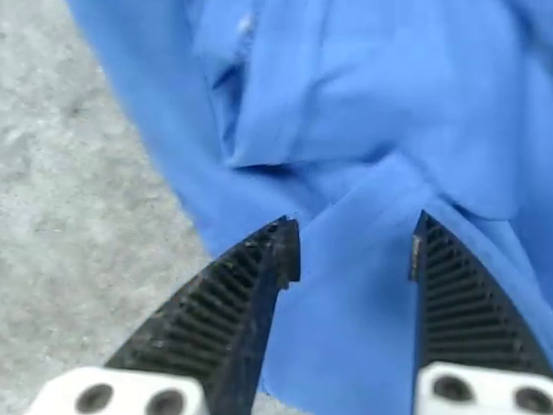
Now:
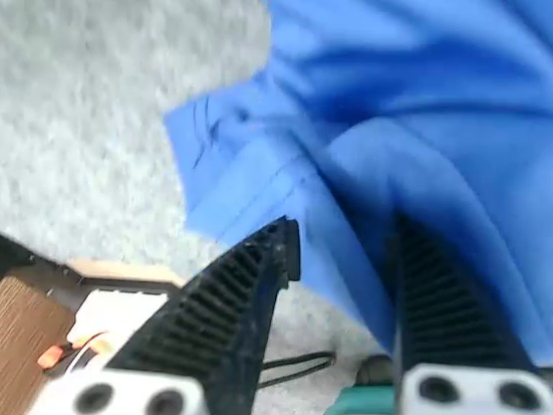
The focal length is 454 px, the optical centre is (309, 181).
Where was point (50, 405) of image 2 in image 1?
on the gripper
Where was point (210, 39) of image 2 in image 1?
hidden
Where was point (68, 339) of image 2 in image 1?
out of view
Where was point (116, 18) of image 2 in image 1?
[111, 329]
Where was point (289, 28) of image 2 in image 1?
hidden
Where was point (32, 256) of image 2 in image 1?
out of view
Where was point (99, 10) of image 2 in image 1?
[98, 324]
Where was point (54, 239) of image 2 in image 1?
out of view
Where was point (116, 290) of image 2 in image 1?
out of view
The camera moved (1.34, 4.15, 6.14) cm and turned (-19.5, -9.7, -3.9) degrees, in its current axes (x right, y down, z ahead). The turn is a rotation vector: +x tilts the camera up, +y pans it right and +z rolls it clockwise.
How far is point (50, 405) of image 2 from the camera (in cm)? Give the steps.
In image 1: it moves with the camera, so can't triangulate
Estimated depth ~ 7.3 cm
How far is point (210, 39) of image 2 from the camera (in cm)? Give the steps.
In image 1: hidden, so can't triangulate
Estimated depth ~ 14.9 cm
